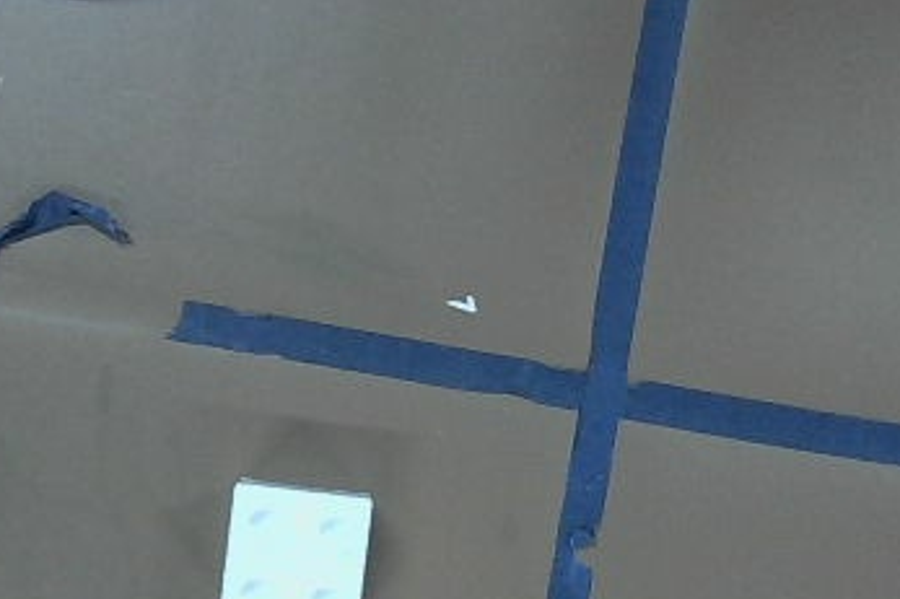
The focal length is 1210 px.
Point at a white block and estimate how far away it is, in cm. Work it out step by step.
Location: (299, 540)
Endpoints: (226, 549), (365, 567)
Apparent size = √((365 - 226)² + (567 - 549)²) = 140 px
Actual size ≈ 3.2 cm
Depth = focal length × actual size / apparent size = 1210 × 3.2 / 140 = 27.7 cm
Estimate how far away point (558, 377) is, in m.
0.292
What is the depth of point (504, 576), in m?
0.292
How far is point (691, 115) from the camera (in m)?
0.291
